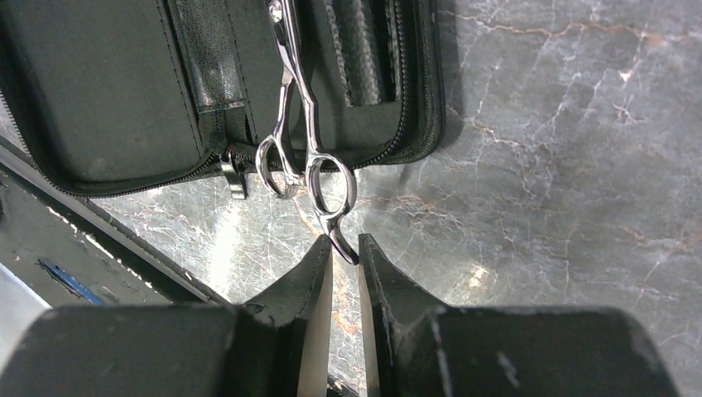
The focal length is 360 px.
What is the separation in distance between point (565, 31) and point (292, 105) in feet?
0.330

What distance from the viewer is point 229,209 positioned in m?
0.201

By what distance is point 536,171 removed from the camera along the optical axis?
5.01 inches

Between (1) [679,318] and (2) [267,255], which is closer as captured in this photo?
(1) [679,318]

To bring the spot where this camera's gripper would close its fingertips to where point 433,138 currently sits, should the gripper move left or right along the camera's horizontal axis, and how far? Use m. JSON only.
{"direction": "right", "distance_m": 0.031}

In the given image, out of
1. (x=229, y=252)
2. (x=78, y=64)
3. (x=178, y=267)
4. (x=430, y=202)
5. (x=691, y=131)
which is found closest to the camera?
(x=691, y=131)

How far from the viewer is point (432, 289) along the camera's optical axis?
160mm

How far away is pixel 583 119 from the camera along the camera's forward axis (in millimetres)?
116

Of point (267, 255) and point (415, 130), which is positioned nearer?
point (415, 130)

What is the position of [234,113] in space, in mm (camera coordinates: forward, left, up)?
(168, 54, 41)

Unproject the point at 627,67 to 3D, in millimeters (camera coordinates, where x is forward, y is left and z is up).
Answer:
(108, -85, 40)

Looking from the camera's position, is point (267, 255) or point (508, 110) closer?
point (508, 110)

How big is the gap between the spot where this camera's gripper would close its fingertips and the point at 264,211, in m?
0.060

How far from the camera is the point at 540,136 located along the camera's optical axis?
0.123 metres

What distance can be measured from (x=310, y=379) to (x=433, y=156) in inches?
3.94

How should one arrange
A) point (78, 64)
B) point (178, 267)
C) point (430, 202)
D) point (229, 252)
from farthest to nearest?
point (178, 267)
point (229, 252)
point (78, 64)
point (430, 202)

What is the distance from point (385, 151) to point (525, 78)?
53 millimetres

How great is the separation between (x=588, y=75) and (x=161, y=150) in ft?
0.602

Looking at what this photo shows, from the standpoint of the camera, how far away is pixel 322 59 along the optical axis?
14.0cm

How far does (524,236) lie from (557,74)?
2.31 inches

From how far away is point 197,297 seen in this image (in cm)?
24.8

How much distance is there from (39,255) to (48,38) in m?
0.239

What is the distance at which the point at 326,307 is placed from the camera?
0.336 feet

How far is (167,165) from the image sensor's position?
7.14 inches

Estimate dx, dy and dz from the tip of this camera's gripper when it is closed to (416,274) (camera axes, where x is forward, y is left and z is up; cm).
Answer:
(1.2, -3.2, -1.6)

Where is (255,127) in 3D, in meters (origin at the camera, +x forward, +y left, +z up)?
(0.167, 0.044, 0.034)

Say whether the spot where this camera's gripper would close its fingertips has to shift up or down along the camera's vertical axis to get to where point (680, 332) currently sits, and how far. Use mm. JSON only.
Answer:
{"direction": "down", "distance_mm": 29}
